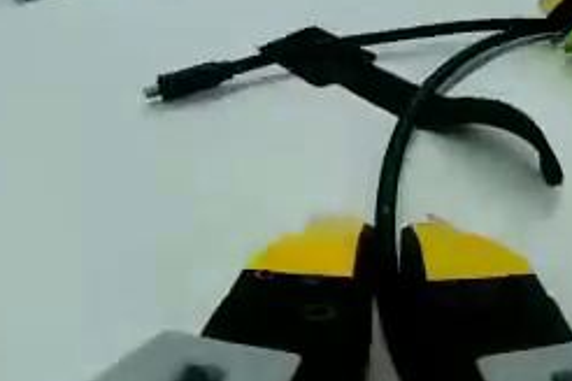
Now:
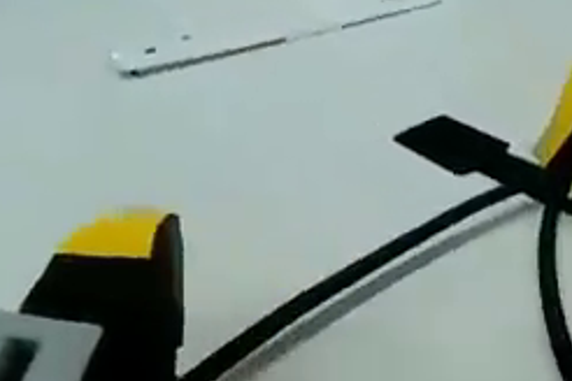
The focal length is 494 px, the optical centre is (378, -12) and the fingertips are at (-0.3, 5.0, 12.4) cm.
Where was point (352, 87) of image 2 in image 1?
[232, 0]
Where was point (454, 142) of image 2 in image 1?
[319, 53]
